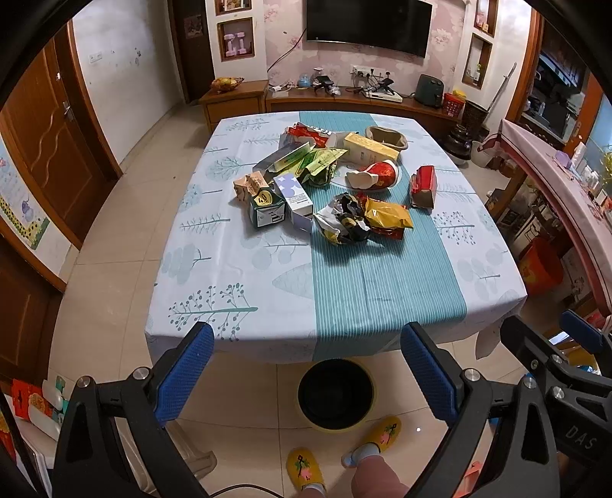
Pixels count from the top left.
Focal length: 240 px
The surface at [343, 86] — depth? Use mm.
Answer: 1694 millimeters
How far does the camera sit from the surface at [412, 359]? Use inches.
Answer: 3.7 inches
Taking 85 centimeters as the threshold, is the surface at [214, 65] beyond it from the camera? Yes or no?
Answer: yes
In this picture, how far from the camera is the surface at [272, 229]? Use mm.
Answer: 366 millimeters
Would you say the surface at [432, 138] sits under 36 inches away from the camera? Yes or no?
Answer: yes
